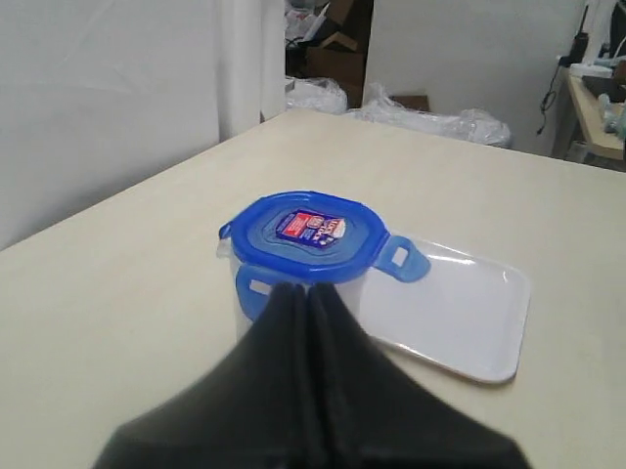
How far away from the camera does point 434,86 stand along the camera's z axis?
2.455 meters

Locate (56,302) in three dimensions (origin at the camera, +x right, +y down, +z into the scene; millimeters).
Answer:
(-243, 86, 464)

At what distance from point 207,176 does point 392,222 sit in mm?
290

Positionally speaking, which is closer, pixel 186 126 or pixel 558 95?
pixel 186 126

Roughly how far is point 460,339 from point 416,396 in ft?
1.329

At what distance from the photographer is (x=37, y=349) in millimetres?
412

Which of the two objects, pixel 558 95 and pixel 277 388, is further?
pixel 558 95

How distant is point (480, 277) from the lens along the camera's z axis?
0.533m

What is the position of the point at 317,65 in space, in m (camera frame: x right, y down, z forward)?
(0.035, -0.802, 2.636)

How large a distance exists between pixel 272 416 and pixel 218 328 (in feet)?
1.304

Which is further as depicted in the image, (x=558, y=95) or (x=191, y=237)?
(x=558, y=95)

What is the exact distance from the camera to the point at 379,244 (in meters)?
0.253

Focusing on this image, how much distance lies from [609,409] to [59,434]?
1.371ft

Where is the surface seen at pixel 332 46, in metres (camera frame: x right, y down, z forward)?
(0.114, -0.895, 2.600)

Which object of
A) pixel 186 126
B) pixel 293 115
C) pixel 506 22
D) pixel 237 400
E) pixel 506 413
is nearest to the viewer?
pixel 237 400

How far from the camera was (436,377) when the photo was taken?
40.8 centimetres

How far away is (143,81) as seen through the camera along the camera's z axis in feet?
2.227

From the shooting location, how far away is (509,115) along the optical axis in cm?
231.5

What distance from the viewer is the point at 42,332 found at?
428mm

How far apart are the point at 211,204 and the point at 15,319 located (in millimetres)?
274

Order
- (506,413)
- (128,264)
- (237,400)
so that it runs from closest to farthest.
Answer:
(237,400)
(506,413)
(128,264)

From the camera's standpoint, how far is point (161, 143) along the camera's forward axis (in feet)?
2.441

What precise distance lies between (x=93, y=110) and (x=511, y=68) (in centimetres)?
206.5
